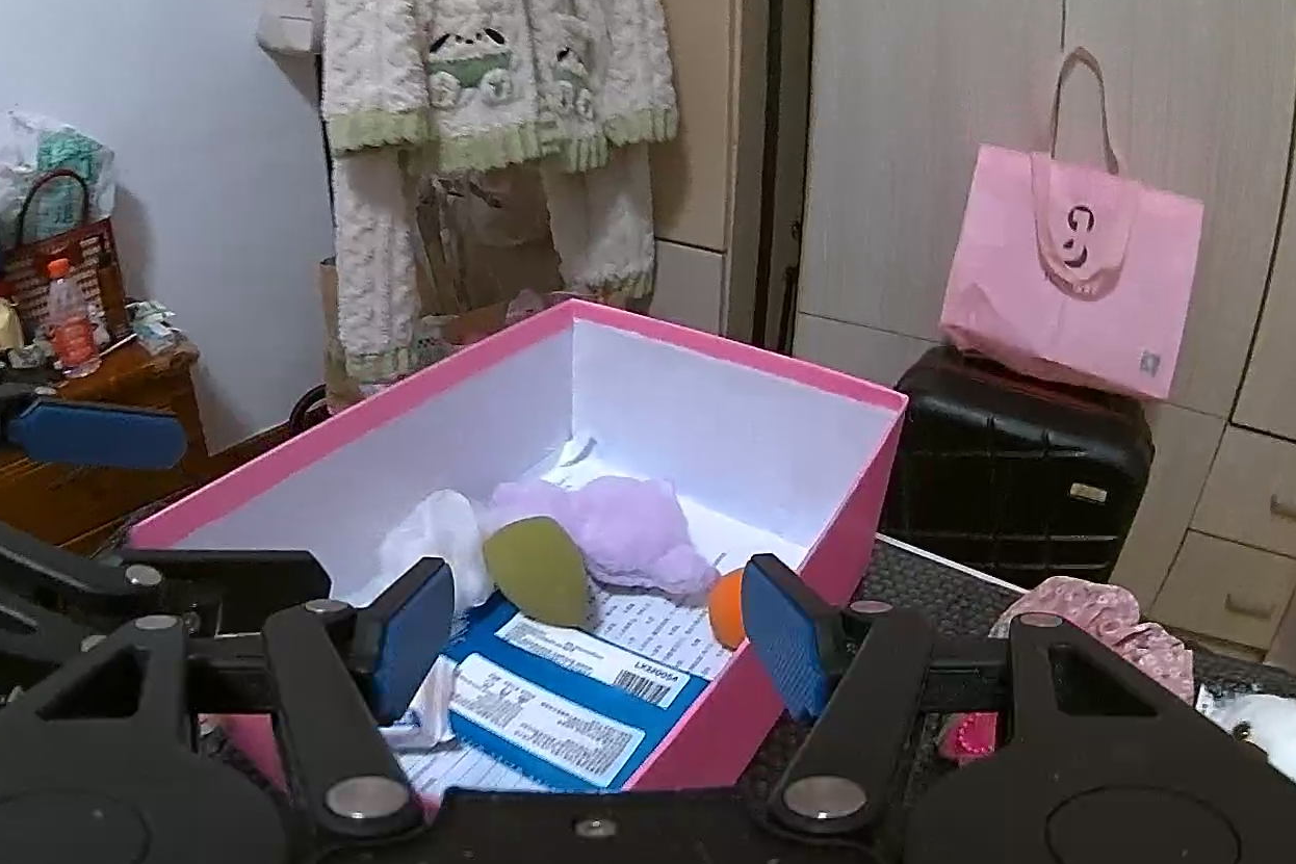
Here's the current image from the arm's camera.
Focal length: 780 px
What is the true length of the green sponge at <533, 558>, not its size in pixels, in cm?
~5.6 centimeters
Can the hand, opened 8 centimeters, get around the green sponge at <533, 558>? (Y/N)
Y
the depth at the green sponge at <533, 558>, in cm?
~34.2 centimeters
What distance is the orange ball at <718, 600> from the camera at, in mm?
~350 millimeters
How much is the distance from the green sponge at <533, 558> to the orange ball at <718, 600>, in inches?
~3.5 inches
